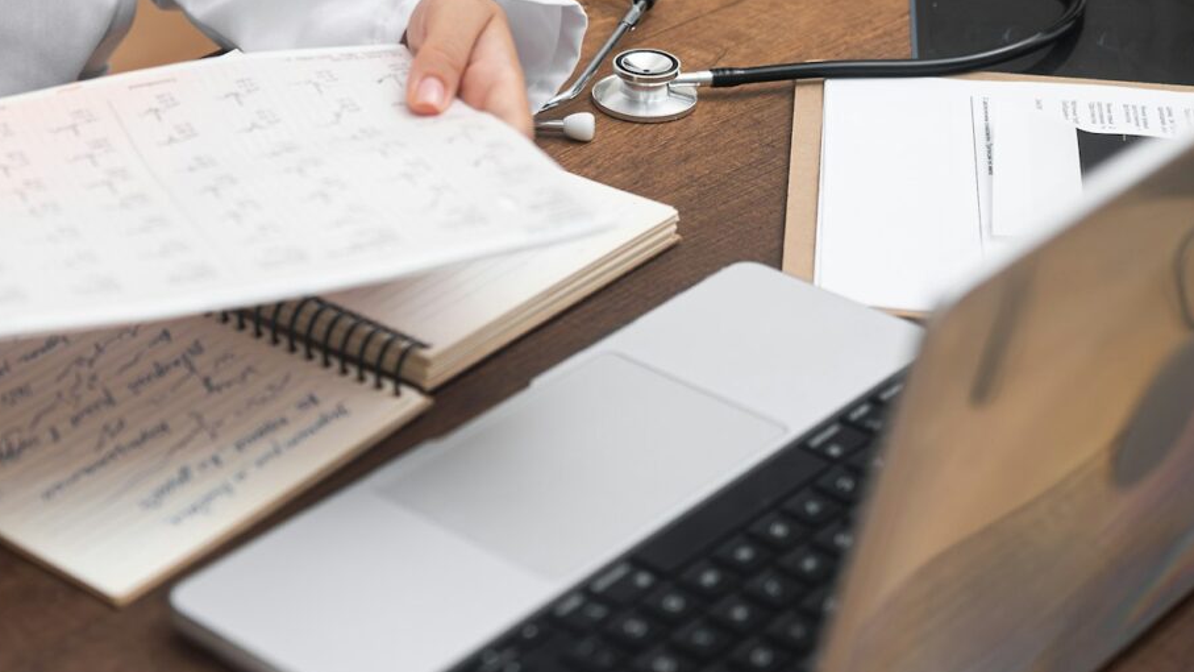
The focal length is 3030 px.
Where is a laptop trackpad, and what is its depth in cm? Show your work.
Location: (585, 467)
Edges: (395, 500), (778, 424)
Size in pixels = sqrt((778 - 395)^2 + (500 - 424)^2) = 390 px
True size ≈ 12.8 cm
Distance = focal length * true size / size in pixels = 3030 * 12.8 / 390 = 99.4 cm
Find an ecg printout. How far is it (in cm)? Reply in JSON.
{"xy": [159, 202], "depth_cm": 100.9}
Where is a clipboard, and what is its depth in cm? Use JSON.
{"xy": [811, 161], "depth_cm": 119.2}
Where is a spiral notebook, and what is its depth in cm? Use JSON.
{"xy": [188, 405], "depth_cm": 103.4}
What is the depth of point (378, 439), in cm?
102.2
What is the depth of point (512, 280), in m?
1.091
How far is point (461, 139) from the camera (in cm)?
106.2
